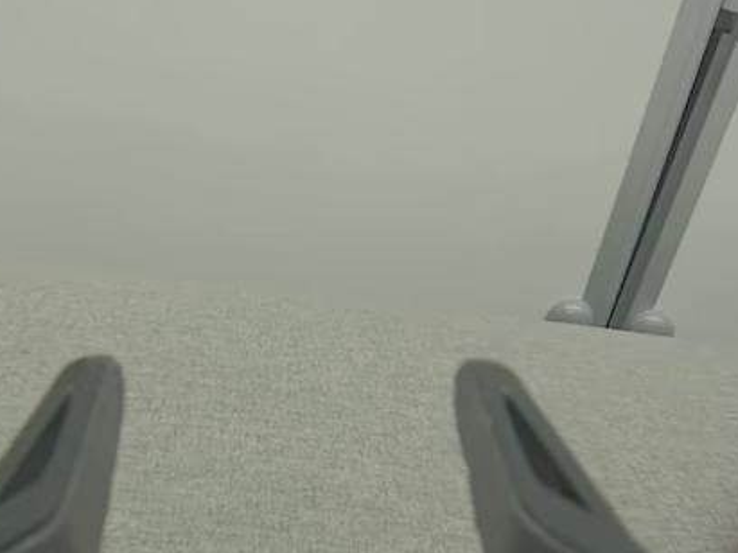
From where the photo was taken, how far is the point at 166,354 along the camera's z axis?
1.189ft

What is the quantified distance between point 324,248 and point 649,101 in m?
0.28

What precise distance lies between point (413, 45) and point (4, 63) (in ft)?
1.03

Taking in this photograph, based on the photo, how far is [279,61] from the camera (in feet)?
2.22

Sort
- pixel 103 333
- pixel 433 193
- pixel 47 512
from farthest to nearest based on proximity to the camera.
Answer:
pixel 433 193
pixel 103 333
pixel 47 512

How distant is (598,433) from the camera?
0.35 m

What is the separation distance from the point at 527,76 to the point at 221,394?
17.08 inches

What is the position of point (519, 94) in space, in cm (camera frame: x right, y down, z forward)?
(11.5, -13.9, 69.1)

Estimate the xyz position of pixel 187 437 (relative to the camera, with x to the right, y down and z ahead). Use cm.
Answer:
(-6.4, 5.7, 31.0)

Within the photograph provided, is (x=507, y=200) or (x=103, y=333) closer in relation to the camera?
(x=103, y=333)

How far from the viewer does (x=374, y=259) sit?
2.467 ft

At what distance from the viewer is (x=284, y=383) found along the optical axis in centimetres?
35.7

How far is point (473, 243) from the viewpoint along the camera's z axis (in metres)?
0.74

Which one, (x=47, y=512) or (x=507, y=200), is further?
(x=507, y=200)

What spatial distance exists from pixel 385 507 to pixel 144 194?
493 millimetres

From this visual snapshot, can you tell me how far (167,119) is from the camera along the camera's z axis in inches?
27.37

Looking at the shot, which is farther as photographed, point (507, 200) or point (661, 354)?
point (507, 200)

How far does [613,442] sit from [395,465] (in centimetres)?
9.3

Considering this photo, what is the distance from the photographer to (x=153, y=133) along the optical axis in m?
0.70

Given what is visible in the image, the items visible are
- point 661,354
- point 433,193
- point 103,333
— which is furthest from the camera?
point 433,193

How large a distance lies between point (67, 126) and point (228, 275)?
0.581 ft

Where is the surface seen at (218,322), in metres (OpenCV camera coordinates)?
(-0.068, 0.020, 0.399)

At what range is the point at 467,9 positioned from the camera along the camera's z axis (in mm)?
662
